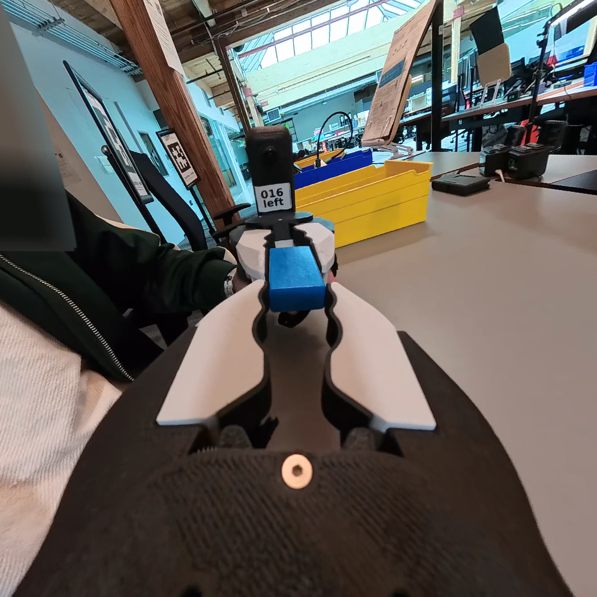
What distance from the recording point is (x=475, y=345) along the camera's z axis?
0.227 metres

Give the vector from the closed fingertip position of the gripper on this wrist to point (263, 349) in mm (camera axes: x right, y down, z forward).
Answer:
(-43, 70, 164)

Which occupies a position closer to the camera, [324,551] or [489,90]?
[324,551]

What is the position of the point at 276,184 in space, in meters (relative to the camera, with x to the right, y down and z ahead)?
(-0.023, -0.120, 0.265)

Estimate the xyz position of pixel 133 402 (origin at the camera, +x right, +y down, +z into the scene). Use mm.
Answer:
(-44, 28, 67)

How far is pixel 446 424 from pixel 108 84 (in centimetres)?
596.5

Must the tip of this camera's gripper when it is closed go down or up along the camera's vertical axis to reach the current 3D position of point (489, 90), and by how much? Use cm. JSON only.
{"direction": "up", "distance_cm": 181.2}

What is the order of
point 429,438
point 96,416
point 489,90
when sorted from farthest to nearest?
point 489,90
point 96,416
point 429,438

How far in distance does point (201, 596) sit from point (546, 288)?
0.355 meters

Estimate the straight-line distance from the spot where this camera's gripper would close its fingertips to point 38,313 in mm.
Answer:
258

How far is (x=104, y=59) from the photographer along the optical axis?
3907 mm

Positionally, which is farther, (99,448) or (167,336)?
(167,336)

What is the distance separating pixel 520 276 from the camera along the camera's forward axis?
285mm

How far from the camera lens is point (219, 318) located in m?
0.099

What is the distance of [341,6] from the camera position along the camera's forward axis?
15.908ft

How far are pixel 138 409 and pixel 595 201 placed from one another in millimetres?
601

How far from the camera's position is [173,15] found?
4.107m

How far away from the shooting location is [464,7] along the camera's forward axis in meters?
4.862

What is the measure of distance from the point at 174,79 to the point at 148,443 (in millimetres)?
2012

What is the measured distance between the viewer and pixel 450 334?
246 mm

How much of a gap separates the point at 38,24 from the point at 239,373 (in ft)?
16.855

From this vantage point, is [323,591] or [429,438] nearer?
[323,591]

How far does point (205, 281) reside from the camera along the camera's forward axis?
14.94 inches

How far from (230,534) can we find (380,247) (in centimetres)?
45.9

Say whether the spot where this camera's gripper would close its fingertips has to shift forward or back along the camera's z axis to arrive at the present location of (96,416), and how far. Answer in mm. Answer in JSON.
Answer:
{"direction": "forward", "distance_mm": 86}

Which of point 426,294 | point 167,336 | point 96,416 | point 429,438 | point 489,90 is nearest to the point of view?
point 429,438

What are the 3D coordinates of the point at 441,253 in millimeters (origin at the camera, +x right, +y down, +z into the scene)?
(213, -67, 374)
